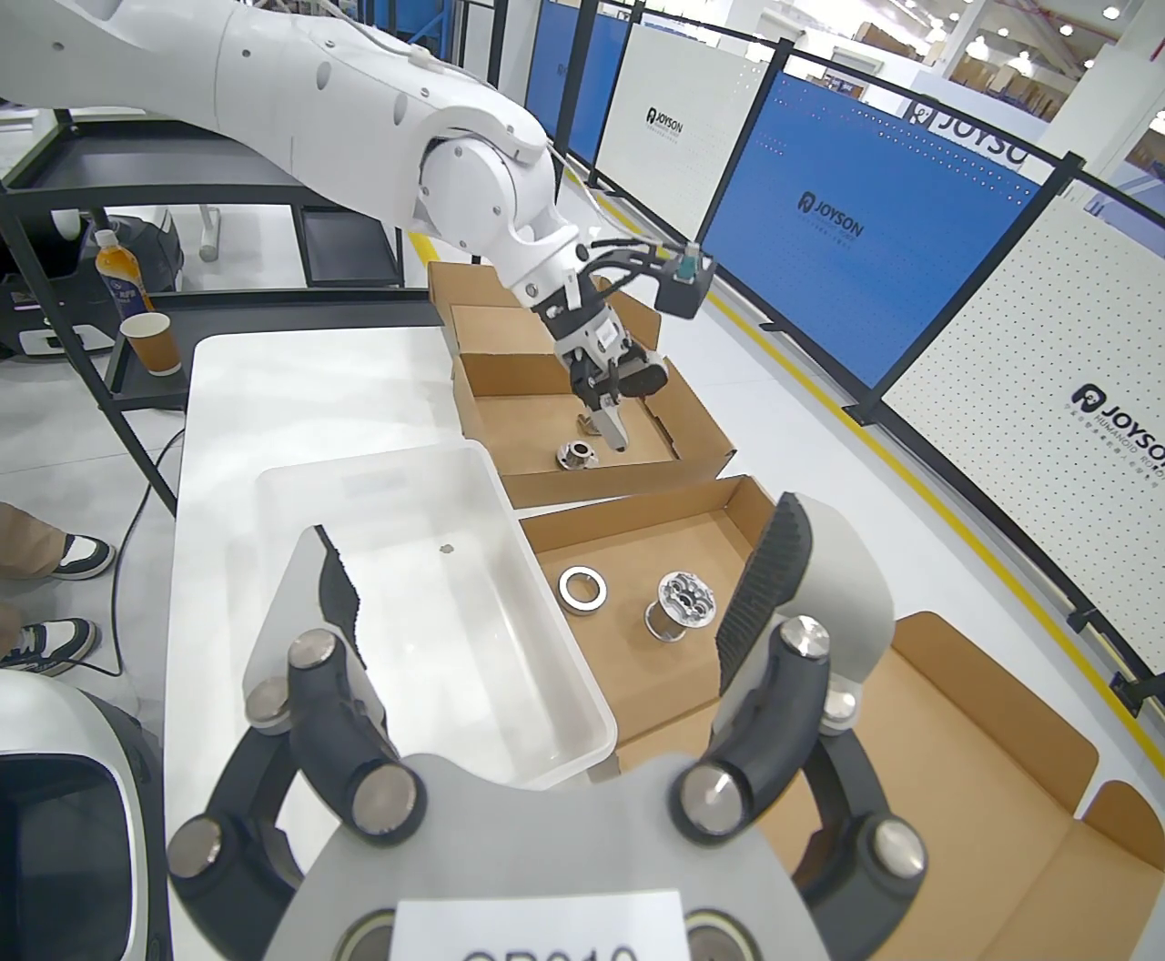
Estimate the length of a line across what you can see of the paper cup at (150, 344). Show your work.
Actual size ≈ 9.5 cm
Opposite edges: (142, 313), (159, 376)
Apparent size = sqrt((159 - 142)^2 + (376 - 313)^2) = 65 px
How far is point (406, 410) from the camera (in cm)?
52.8
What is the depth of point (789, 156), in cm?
124.8
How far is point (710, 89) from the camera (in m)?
1.372
